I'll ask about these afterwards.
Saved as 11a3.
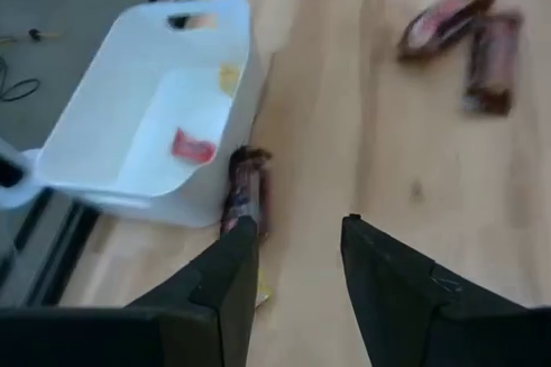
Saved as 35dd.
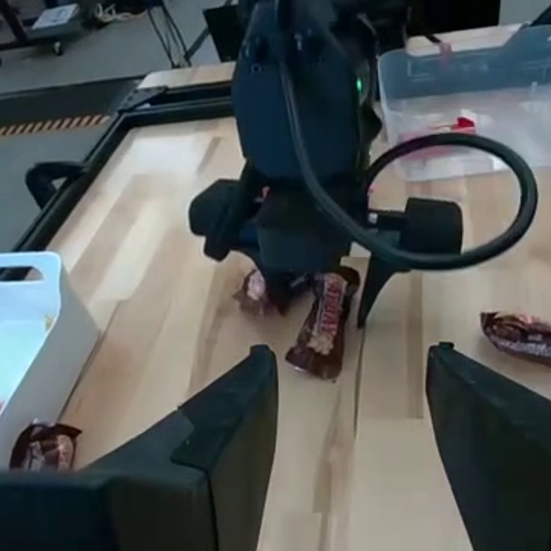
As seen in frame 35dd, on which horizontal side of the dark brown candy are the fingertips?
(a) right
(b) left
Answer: b
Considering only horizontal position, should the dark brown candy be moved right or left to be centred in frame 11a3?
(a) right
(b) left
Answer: b
